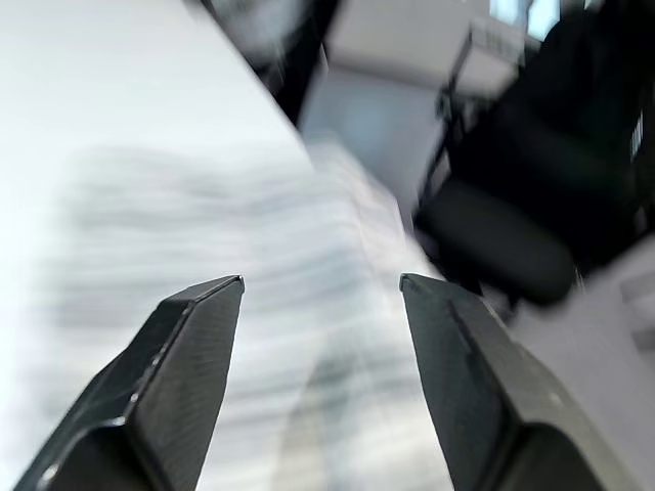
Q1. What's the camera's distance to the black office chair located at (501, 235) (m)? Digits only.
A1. 0.851

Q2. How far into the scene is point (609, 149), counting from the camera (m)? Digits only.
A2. 0.860

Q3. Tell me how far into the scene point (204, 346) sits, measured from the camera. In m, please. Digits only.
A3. 0.073

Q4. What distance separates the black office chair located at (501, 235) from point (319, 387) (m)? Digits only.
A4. 0.883

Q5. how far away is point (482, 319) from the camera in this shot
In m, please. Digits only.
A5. 0.066

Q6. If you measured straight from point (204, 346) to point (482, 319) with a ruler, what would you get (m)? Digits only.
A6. 0.063

